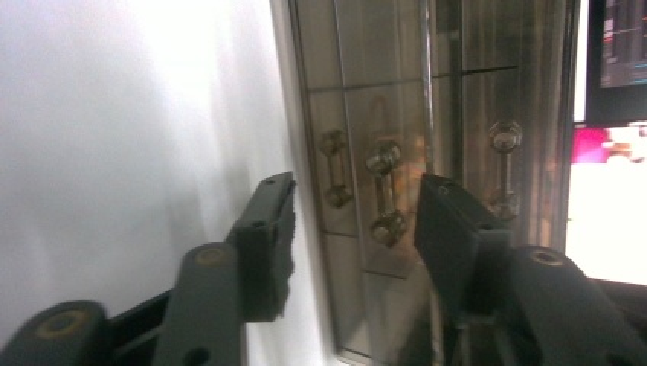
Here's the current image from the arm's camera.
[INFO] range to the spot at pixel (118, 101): 3.6 inches
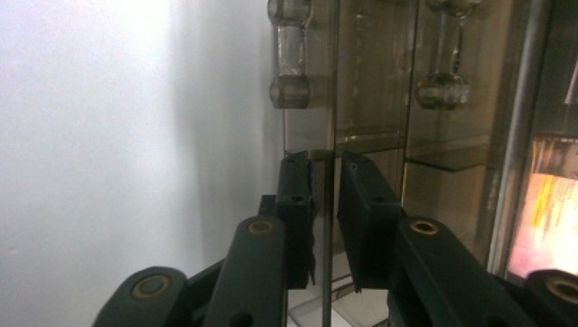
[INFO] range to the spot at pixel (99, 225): 5.1 inches
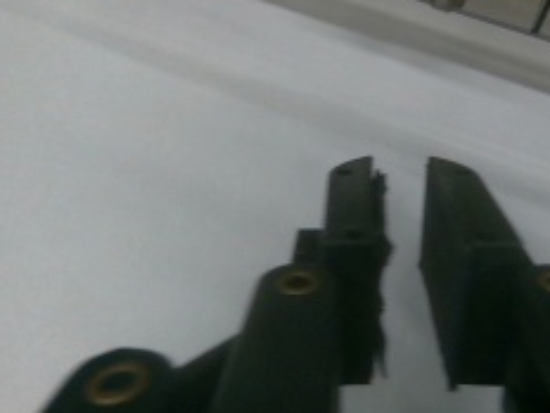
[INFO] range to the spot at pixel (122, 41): 7.0 inches
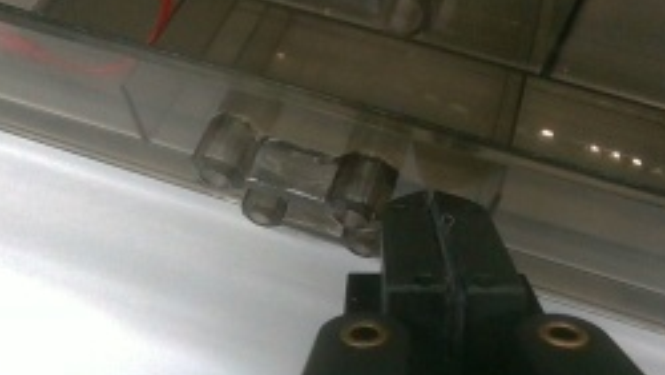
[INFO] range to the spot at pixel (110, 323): 5.7 inches
